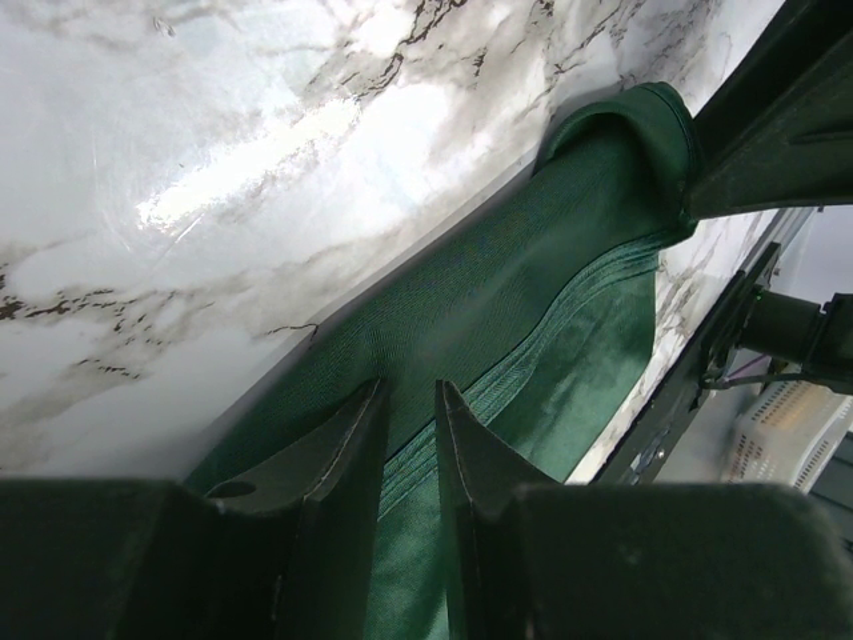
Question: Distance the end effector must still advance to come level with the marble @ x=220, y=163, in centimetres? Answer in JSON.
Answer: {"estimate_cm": 0.6}

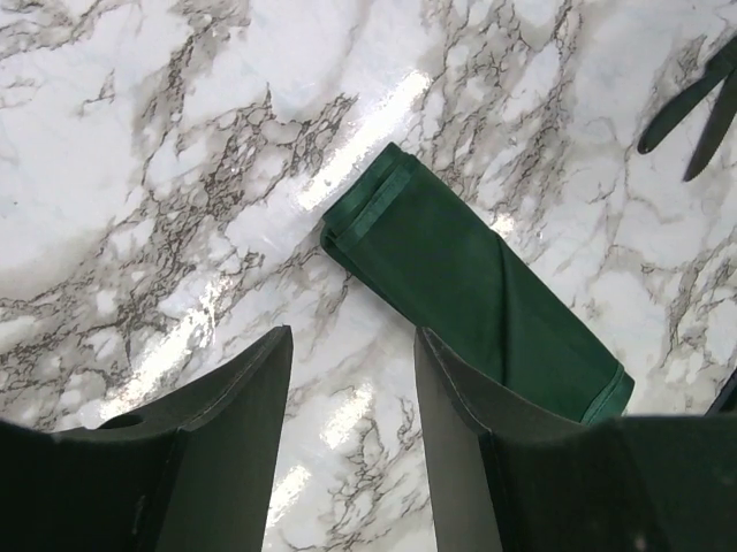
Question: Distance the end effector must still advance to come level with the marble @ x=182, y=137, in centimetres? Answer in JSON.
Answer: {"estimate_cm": 16.3}

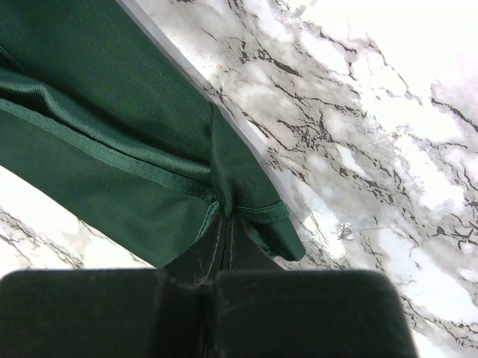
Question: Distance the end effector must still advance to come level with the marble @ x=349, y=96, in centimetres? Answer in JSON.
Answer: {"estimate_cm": 2.6}

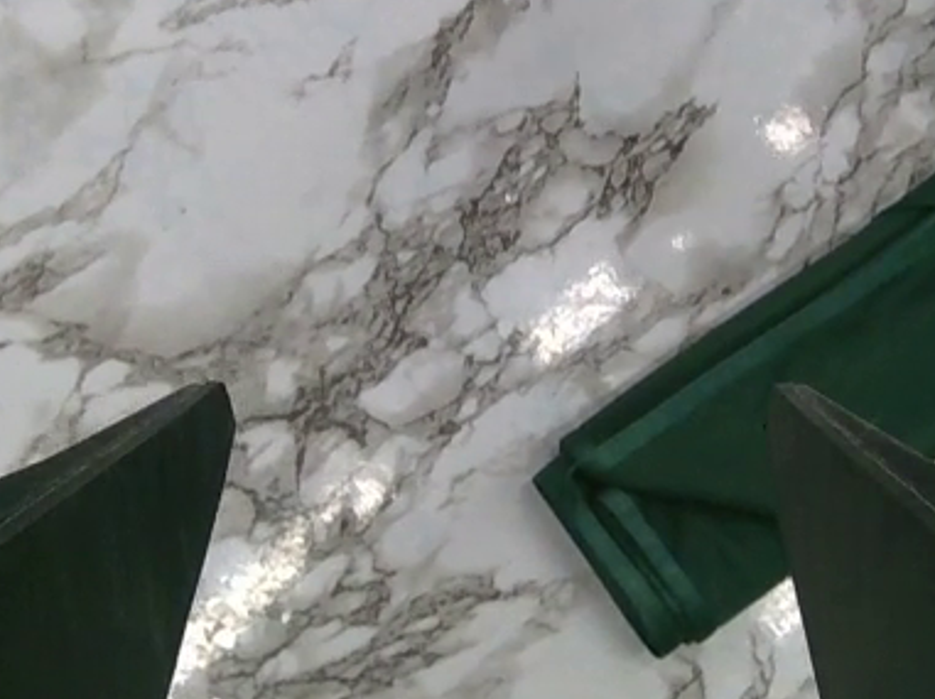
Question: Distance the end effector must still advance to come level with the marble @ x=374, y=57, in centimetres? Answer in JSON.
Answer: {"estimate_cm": 23.4}

